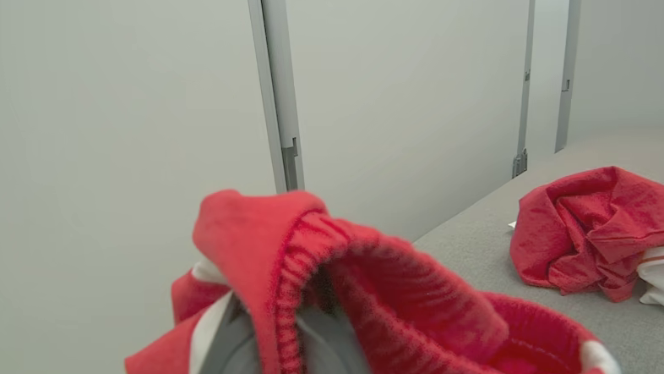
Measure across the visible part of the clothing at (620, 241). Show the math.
Physical size ~ 13.0 cm
Edges: (610, 299), (632, 173)
Size in the image = sqrt((632 - 610)**2 + (299 - 173)**2) = 128 px
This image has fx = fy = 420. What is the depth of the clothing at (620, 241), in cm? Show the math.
Depth = focal length * physical size / size in the image = 420 * 13.0 / 128 = 42.7 cm
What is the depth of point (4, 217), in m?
0.461
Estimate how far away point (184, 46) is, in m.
0.568
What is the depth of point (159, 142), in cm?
57.0
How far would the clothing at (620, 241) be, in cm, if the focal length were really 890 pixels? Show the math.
Depth = focal length * physical size / size in the image = 890 * 13.0 / 128 = 90.4 cm
